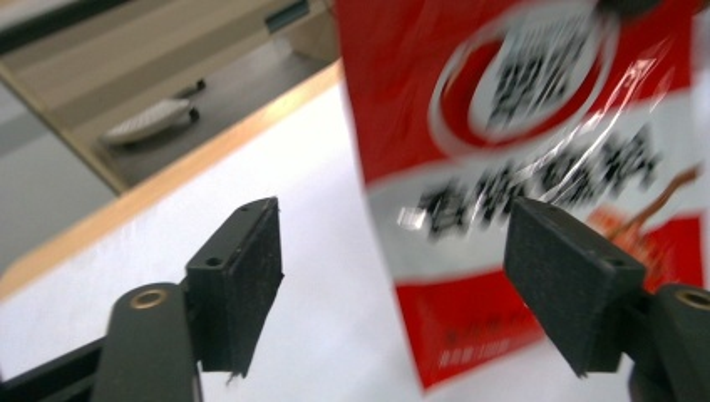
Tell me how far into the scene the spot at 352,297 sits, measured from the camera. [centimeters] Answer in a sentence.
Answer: Measured from the camera, the spot at 352,297 is 25 centimeters away.
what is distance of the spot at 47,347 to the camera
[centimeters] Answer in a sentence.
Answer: Looking through the camera, the spot at 47,347 is about 28 centimeters away.
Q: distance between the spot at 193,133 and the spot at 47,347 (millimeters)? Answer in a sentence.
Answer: In the real scene, the spot at 193,133 and the spot at 47,347 are separated by 1581 millimeters, point to point.
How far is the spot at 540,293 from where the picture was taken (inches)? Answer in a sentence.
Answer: From the viewpoint of this photo, the spot at 540,293 is 4 inches away.
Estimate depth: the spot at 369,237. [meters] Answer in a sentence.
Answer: The z-distance from the camera to the spot at 369,237 is 0.29 meters.
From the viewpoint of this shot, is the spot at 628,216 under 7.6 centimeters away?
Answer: No.
